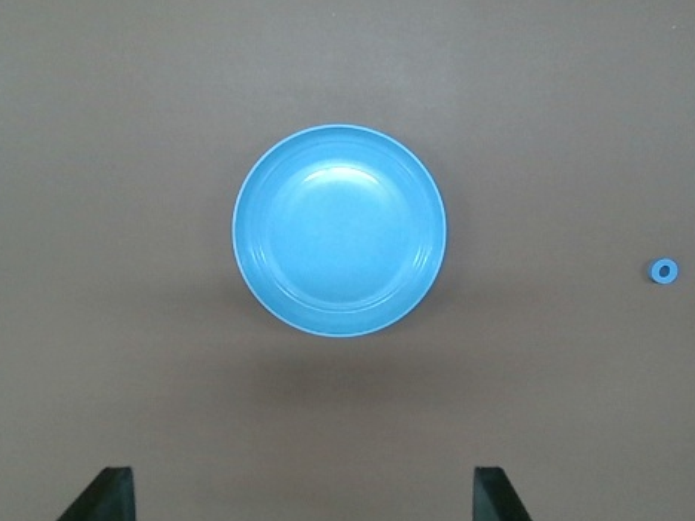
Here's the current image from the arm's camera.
Question: Where along the depth axis is the blue plate, counting from the camera?
Answer: The blue plate is at a depth of 54.9 cm.

Question: Give me the range from the camera to point [679, 254].
Answer: The depth at point [679, 254] is 55.6 cm.

